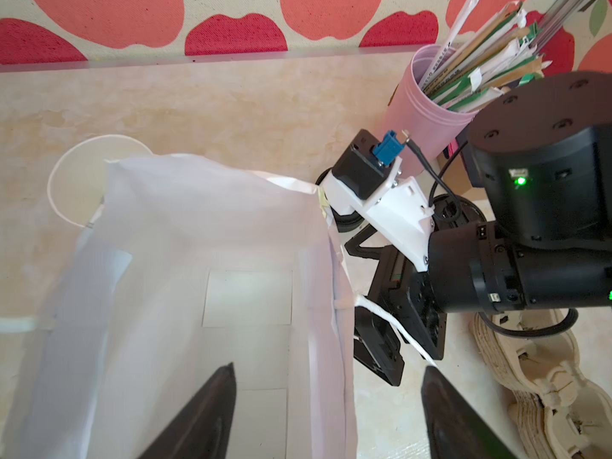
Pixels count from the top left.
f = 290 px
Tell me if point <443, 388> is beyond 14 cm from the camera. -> no
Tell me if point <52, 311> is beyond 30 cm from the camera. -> no
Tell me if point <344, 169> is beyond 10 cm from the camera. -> yes
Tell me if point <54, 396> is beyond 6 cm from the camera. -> yes
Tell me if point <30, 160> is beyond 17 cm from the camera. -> yes
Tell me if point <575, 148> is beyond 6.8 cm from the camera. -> yes
